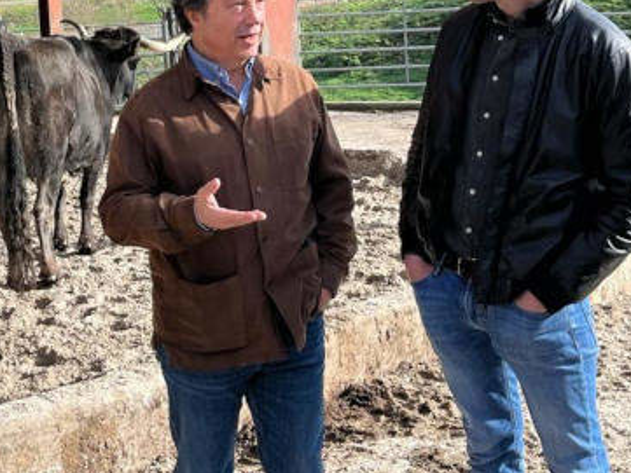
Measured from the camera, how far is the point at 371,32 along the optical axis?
52.9ft

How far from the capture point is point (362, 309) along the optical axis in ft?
15.4

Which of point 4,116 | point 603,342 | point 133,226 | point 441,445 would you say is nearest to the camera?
point 133,226

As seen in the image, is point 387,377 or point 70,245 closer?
point 387,377

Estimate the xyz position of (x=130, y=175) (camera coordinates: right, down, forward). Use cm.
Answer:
(-42, -14, 261)

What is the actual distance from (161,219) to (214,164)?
0.21 metres

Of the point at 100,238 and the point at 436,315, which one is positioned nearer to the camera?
the point at 436,315

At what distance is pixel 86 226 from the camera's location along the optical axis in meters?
7.16

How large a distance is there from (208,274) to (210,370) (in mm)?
215

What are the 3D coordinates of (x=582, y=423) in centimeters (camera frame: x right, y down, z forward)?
(58, 41, 257)

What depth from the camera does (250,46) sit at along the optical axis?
2590mm

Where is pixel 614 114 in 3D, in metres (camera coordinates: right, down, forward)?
(0.63, -0.26, 2.49)

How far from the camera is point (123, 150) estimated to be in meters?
2.63

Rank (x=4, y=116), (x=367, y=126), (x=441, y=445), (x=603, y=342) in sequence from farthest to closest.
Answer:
(x=367, y=126)
(x=4, y=116)
(x=603, y=342)
(x=441, y=445)

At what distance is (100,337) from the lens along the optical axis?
5049 mm

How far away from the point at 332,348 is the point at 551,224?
2.05 meters

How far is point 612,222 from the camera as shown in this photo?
249 centimetres

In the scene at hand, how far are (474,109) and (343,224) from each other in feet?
1.40

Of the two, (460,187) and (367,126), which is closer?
(460,187)

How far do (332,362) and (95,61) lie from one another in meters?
4.40

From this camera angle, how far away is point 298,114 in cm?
274

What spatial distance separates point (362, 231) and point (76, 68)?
2.08m

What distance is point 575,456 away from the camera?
2.58 metres
